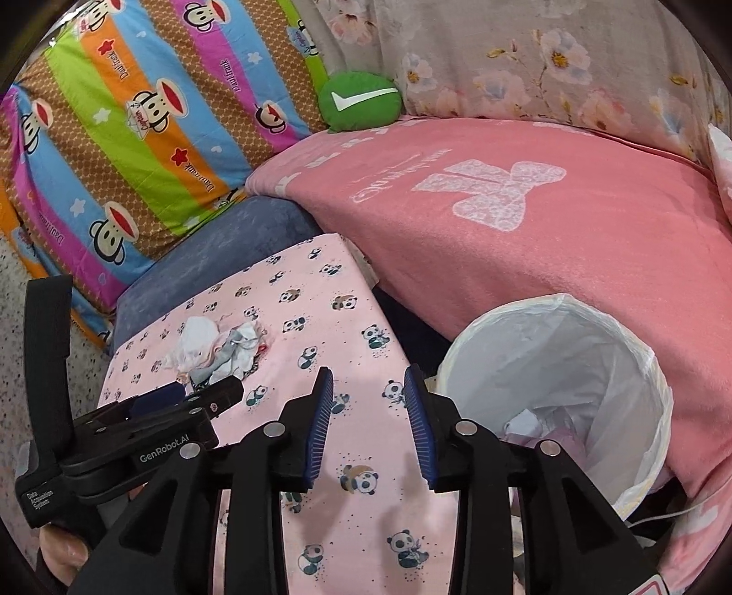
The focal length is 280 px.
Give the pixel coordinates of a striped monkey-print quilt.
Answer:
(136,114)

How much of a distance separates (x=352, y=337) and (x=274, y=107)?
103.5cm

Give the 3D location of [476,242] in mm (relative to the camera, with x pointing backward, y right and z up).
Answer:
(-338, 138, 84)

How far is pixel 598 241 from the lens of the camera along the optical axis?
265mm

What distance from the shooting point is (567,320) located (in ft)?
0.861

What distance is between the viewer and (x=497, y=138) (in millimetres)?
574

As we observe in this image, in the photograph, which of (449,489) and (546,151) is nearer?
(449,489)

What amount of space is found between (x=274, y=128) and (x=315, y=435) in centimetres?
116.9

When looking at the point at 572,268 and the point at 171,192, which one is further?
the point at 171,192

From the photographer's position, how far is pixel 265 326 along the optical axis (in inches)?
15.52

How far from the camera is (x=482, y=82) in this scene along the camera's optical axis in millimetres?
653

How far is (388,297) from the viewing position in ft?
2.128

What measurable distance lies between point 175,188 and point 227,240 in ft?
1.144

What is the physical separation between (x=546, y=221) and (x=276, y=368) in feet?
1.325

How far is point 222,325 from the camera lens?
42.6 cm

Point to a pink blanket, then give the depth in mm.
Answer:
(525,239), 305 mm

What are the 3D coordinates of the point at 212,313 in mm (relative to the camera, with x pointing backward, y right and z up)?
(-461, -283, -9)

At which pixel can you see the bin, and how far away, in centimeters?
(562, 384), 32.0 centimeters

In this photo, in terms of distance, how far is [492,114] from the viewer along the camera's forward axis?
739 mm

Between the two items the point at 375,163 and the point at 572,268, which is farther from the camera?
the point at 375,163
